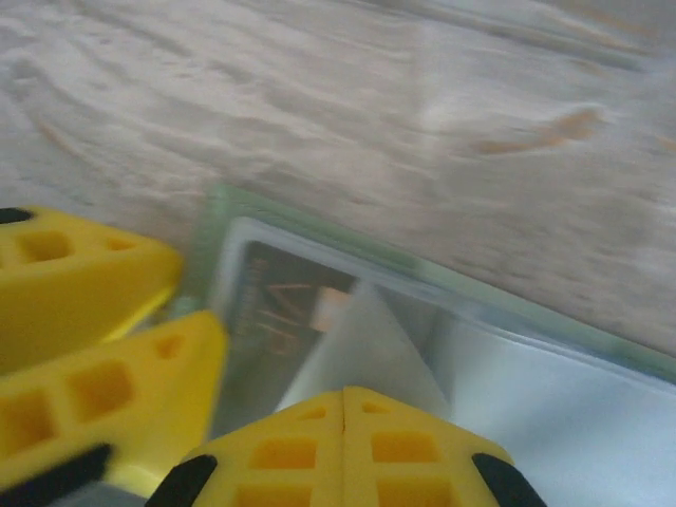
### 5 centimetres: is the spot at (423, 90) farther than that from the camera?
Yes

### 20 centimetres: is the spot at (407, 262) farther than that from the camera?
No

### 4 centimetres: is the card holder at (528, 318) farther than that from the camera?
Yes

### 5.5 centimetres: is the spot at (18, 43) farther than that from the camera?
Yes

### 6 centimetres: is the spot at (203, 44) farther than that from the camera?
Yes

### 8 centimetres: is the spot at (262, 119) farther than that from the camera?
Yes

